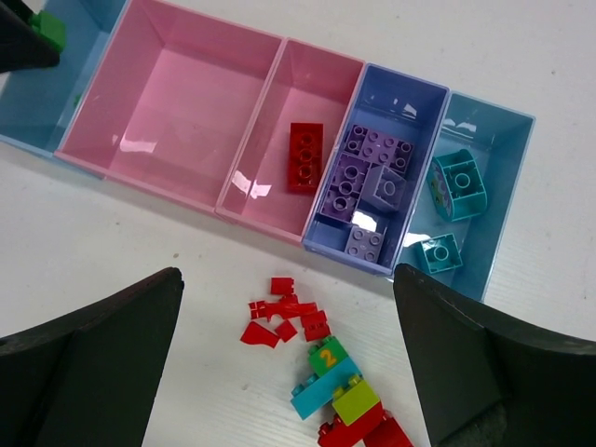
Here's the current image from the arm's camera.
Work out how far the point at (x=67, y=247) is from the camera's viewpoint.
37.1 cm.
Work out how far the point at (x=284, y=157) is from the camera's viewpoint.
37.5 cm.
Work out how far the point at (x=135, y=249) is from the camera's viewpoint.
36.9 cm.
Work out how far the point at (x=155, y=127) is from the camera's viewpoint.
38.4 cm.
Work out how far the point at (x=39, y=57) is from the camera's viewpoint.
28.7 cm.
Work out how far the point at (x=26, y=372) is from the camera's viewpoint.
6.5 cm.
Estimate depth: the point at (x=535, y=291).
35.1 cm.
